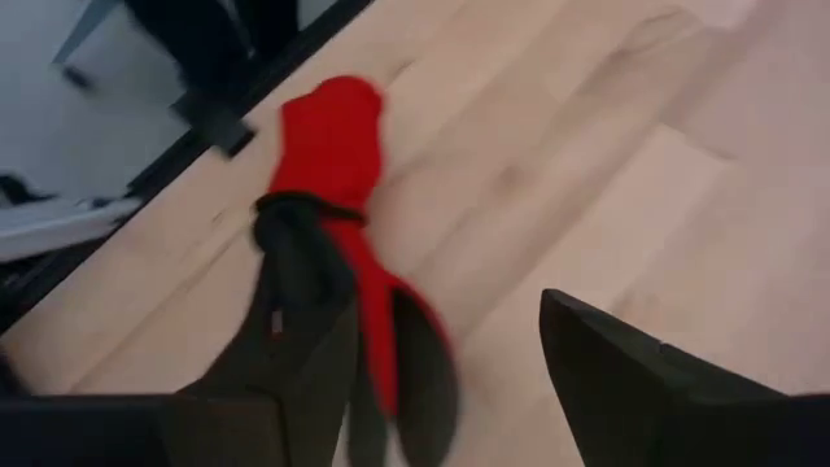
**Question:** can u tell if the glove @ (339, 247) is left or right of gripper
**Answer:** I'm going with left.

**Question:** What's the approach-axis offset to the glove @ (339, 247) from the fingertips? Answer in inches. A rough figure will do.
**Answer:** 3 in.

